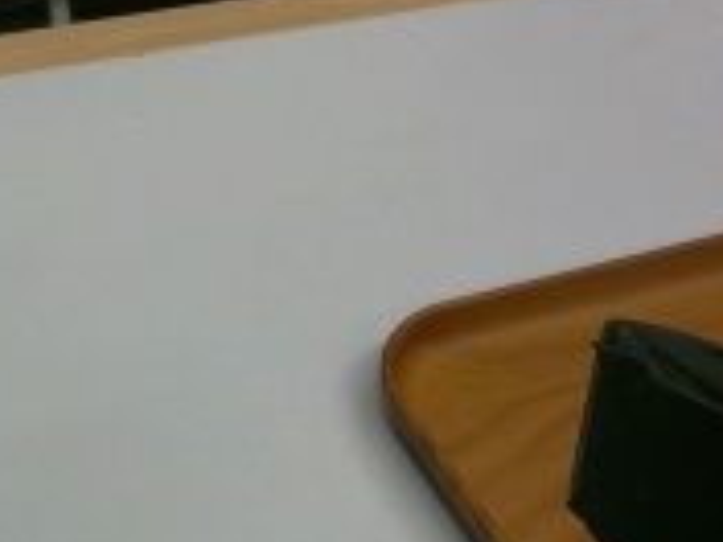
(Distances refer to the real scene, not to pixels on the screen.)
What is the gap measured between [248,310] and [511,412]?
0.284 ft

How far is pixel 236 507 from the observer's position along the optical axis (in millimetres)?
226

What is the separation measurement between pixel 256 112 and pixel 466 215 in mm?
109

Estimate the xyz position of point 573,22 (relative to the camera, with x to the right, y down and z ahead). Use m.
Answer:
(0.103, -0.125, 0.497)

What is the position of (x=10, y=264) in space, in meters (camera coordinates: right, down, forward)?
(-0.122, -0.003, 0.296)

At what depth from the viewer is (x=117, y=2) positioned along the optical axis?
1.575 metres

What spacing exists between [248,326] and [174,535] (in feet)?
0.274

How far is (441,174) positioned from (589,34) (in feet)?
0.532

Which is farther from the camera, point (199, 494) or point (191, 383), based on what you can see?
point (191, 383)

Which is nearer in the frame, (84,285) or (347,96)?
(84,285)

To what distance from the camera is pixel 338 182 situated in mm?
356

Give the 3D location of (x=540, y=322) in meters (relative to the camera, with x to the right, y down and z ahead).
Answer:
(0.053, 0.016, 0.294)

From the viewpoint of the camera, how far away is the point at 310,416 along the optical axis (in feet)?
0.835

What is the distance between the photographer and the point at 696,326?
0.994 feet

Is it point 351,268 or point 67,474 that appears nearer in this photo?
point 67,474

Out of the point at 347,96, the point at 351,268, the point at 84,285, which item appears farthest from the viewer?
the point at 347,96

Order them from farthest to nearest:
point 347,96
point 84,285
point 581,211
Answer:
1. point 347,96
2. point 581,211
3. point 84,285

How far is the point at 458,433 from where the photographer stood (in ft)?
0.827

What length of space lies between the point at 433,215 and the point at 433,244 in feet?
0.063

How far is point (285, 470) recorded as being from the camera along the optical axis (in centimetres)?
23.8

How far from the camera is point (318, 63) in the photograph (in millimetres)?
439

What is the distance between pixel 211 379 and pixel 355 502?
0.059m

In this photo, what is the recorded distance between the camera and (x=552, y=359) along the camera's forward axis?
282mm
